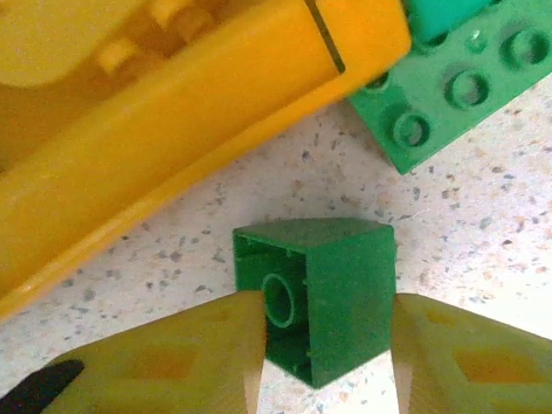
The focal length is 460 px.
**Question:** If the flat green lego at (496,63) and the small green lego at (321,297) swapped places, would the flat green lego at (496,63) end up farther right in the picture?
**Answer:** no

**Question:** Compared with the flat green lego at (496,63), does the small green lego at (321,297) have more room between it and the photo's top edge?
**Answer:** yes

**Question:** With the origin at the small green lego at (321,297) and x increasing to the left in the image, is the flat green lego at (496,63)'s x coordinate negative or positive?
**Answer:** negative

